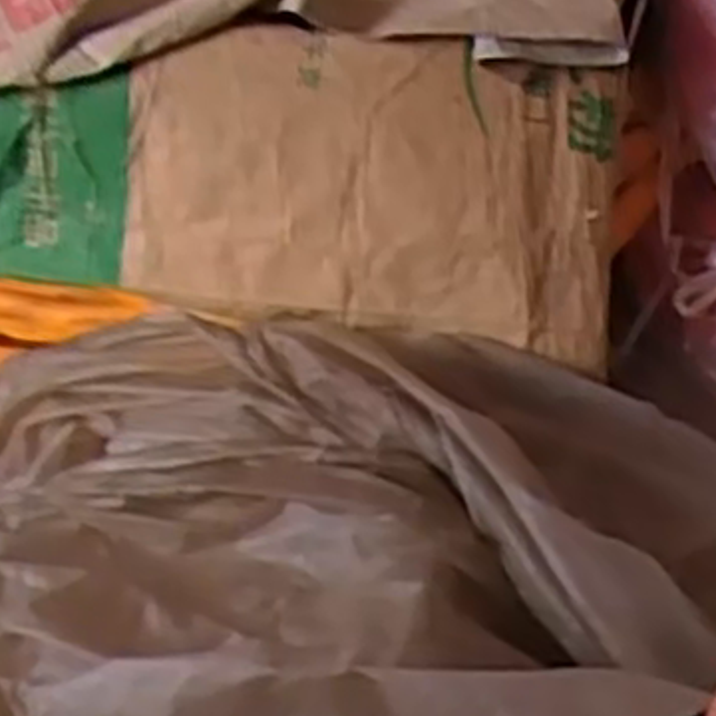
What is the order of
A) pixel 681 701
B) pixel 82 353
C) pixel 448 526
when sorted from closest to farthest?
pixel 681 701 < pixel 448 526 < pixel 82 353

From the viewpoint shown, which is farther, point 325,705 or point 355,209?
point 355,209

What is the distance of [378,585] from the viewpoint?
73.5 centimetres

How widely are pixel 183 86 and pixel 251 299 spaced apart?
141mm

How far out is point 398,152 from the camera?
2.857ft

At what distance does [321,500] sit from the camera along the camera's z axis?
0.771 meters

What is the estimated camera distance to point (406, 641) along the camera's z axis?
2.408 feet

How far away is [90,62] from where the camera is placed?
0.858m

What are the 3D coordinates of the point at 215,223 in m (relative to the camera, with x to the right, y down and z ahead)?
(-0.088, -0.085, 0.882)

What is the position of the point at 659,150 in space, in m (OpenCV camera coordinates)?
(0.237, -0.163, 1.070)

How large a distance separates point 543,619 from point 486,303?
0.222 metres

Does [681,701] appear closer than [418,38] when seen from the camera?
Yes

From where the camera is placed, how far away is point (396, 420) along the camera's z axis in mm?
800

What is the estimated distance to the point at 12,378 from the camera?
89.4 cm

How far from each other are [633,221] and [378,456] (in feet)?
1.164

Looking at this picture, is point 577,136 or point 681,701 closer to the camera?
point 681,701

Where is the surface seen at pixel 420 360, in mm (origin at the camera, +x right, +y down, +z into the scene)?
(39, 2, 872)

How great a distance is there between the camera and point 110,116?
87.9cm

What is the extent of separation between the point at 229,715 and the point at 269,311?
0.320 m

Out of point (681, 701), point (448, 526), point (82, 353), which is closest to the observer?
point (681, 701)

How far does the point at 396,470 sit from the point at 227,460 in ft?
0.317

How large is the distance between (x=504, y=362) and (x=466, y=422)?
4.38 inches

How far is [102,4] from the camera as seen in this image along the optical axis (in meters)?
0.856
